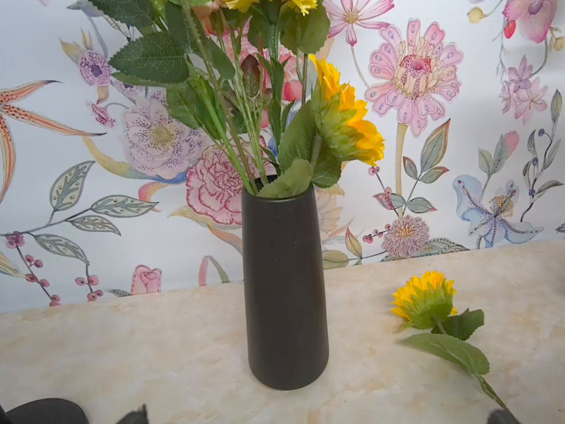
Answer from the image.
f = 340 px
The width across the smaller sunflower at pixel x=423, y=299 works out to 8.1cm.
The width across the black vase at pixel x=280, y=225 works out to 8.0cm.
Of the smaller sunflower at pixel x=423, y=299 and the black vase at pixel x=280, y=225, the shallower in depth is the black vase.
